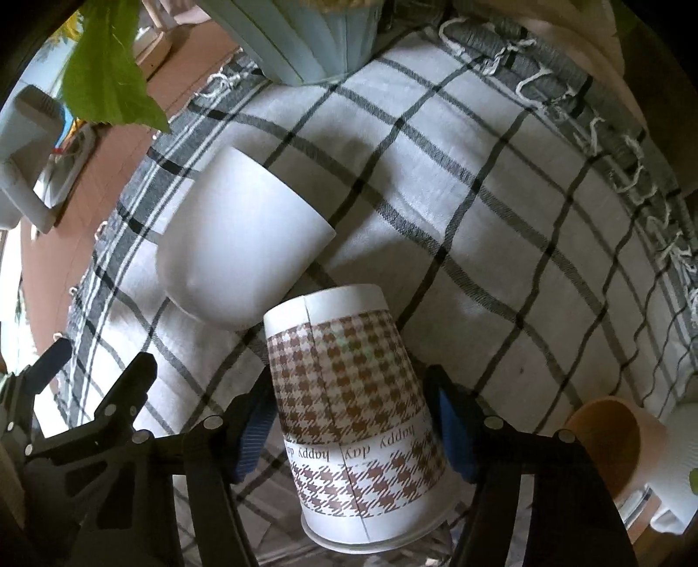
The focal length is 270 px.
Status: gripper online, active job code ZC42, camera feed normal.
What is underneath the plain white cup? A checked cloth with fringed edges
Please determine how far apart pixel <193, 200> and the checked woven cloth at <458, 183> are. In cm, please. The distance is about 13.5 centimetres.
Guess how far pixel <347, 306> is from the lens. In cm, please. Depth: 9.1 centimetres.
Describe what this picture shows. A black gripper has its jaws around a brown and white houndstooth paper cup, beside a plain white cup on a black and white checked cloth.
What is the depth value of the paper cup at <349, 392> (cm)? Somewhere near 8.1 centimetres.
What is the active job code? The active job code is ZC42.
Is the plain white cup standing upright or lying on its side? It is lying on its side.
